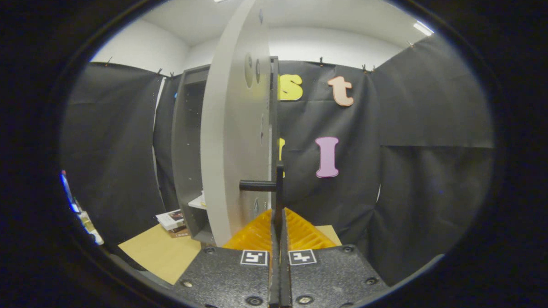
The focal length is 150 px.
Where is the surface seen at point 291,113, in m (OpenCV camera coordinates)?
(0.135, -0.366, 1.124)

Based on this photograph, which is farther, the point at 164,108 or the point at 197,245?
the point at 164,108

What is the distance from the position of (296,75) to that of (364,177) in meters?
1.146

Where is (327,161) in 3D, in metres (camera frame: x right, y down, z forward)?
(0.420, 0.062, 1.115)

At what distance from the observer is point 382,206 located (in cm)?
94.8

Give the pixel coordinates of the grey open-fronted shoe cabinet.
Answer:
[188,154]

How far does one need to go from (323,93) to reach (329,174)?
2.508ft

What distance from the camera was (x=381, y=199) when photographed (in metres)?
0.983

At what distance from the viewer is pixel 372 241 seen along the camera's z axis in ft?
3.037

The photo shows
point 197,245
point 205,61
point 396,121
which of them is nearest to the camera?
point 197,245

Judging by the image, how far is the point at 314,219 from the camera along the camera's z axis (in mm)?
1161

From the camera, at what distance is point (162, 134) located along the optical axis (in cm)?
99.5

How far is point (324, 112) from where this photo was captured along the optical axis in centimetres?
109.5

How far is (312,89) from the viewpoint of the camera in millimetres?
1092

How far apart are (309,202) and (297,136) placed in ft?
2.068

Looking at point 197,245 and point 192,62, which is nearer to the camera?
point 197,245

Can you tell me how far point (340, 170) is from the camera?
1114mm

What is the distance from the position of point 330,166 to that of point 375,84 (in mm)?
989

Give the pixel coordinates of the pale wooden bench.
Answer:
(161, 255)
